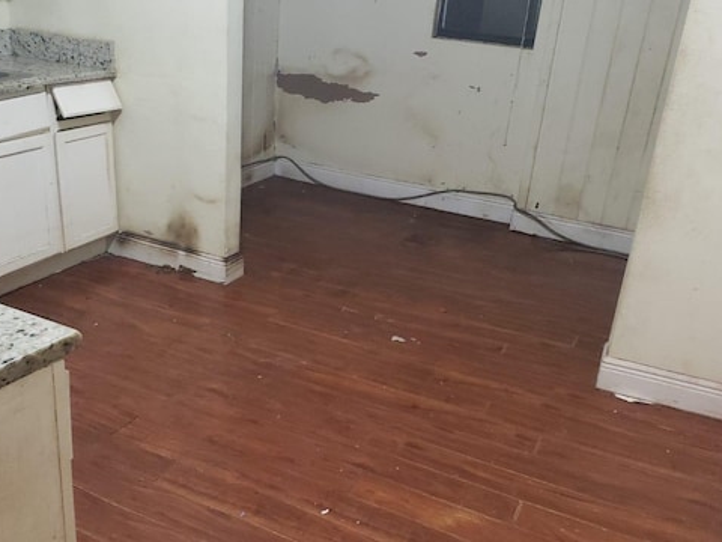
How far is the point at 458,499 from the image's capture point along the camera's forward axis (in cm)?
211

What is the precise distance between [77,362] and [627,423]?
1.96 meters

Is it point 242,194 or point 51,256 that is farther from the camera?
point 242,194

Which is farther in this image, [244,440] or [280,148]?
[280,148]

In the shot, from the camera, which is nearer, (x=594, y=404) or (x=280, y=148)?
(x=594, y=404)

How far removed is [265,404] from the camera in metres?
2.47

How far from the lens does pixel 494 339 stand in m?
3.06

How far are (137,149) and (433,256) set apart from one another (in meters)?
1.60

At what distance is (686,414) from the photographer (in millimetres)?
2653

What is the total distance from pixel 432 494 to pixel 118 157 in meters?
2.18

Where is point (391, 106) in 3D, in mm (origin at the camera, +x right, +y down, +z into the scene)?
(190, -1029, 4592)

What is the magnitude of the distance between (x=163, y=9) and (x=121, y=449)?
185cm

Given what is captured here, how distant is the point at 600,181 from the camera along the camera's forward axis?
13.4 feet

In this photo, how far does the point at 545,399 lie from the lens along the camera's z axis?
8.73 feet

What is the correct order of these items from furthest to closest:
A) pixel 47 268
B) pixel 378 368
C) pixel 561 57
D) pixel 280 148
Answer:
pixel 280 148, pixel 561 57, pixel 47 268, pixel 378 368

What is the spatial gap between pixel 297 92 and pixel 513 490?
3.37 meters

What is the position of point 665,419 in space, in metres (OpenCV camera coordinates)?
(1.06, 0.52, 2.62)

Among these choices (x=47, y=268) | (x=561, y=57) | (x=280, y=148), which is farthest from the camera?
(x=280, y=148)

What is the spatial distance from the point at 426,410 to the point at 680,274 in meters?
0.97

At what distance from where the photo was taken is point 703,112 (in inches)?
93.5

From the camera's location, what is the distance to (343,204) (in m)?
4.62

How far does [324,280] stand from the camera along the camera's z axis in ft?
11.4

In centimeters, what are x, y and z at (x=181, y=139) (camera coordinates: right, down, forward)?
(-80, -59, 322)
